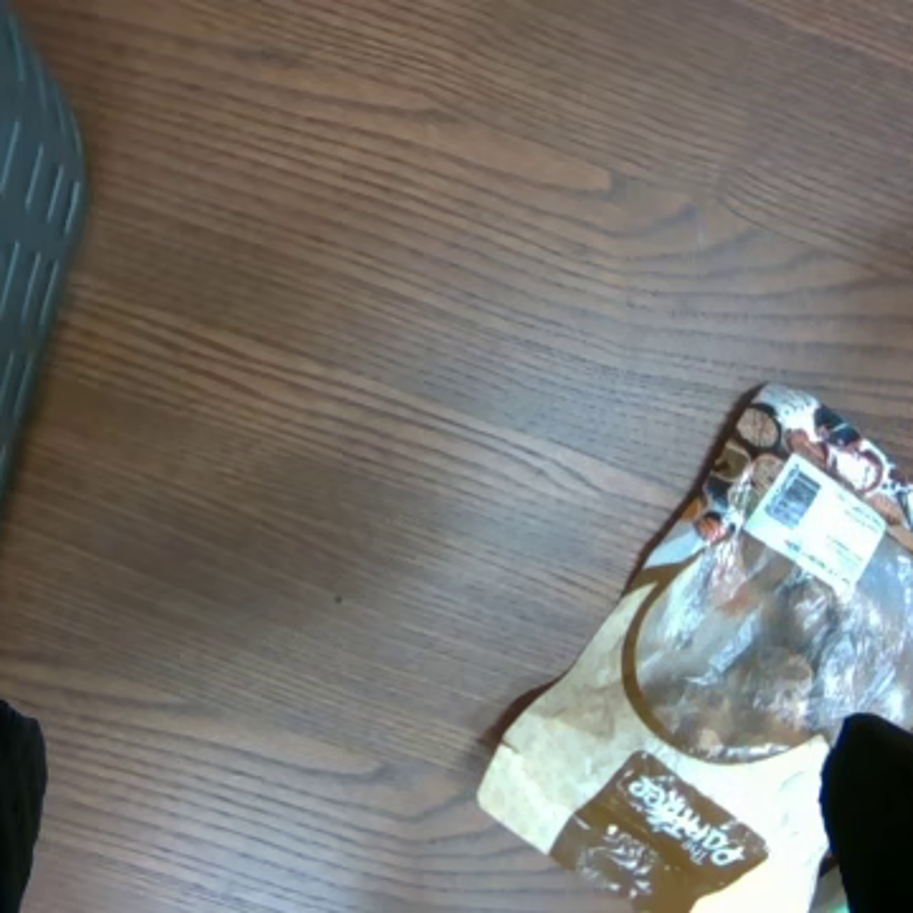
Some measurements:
In 3D, how far are the fingertips from the white barcode label seen at (x=815, y=523)?
It's 11.8 inches.
